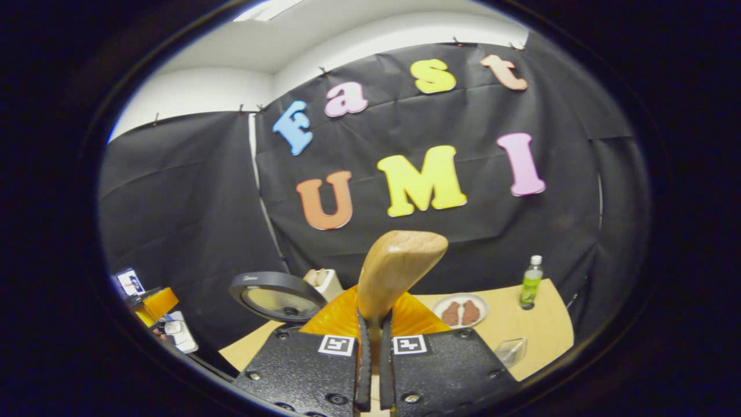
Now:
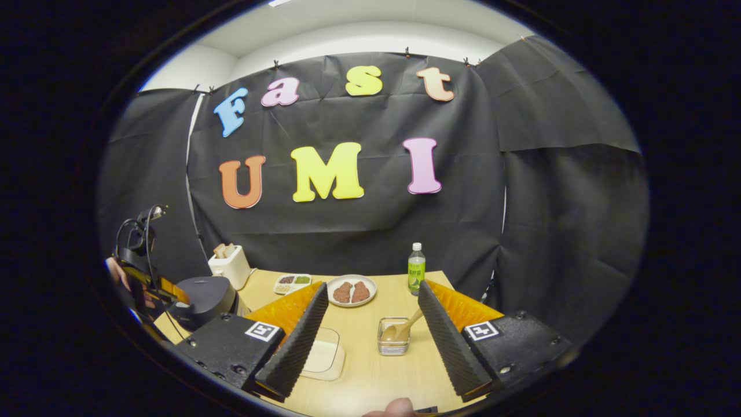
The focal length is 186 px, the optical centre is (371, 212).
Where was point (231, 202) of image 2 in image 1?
[316, 224]
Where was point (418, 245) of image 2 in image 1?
[537, 259]
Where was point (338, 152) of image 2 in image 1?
[431, 158]
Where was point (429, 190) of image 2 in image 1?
[534, 190]
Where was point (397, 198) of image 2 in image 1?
[501, 203]
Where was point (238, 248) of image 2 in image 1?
[331, 272]
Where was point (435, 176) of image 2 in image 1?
[537, 174]
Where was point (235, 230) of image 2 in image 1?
[324, 252]
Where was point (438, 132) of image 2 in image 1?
[528, 125]
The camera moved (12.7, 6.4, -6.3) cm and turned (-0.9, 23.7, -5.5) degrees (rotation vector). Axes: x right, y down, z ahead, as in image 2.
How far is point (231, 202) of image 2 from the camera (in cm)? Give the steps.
Match in image 1: (316, 224)
Lens distortion: too large to triangulate
Depth ≈ 80.4 cm
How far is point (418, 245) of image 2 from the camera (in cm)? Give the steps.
Match in image 1: (537, 259)
Lens distortion: too large to triangulate
Depth ≈ 60.3 cm
